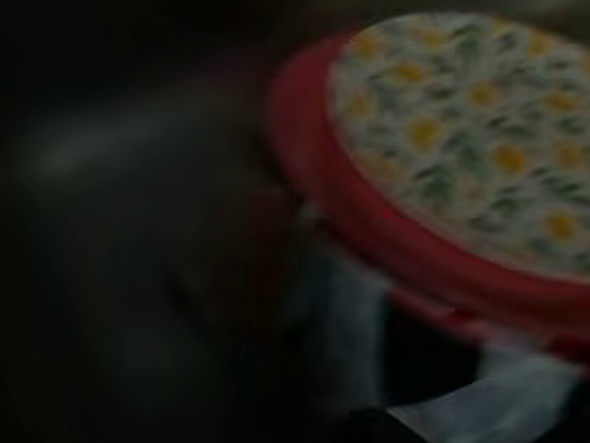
Operator: Tell me how far it is between the surface at (x=55, y=210) and the dish at (x=518, y=158).
A. 197 millimetres
B. 135 millimetres
Robot: A
Operator: Find the distance between the surface at (x=68, y=271) and the surface at (x=75, y=380).
A. 24 millimetres
B. 45 millimetres
C. 12 millimetres
Robot: B
Operator: In this picture, how far from the camera is the dish at (x=518, y=158)?
A. 395 millimetres
B. 560 millimetres
C. 794 millimetres
Robot: A
Operator: Depth reading at the surface at (x=49, y=186)?
A. 347 millimetres
B. 593 millimetres
Robot: A
Operator: the depth at the surface at (x=193, y=210)?
A. 1056 millimetres
B. 214 millimetres
C. 620 millimetres
D. 364 millimetres
Robot: D
Operator: Depth estimate for the surface at (x=223, y=175), please.
A. 204 millimetres
B. 110 millimetres
C. 376 millimetres
Robot: C
Operator: How far into the scene is the surface at (x=569, y=217), counting from the camera?
A. 767 millimetres
B. 375 millimetres
Robot: B
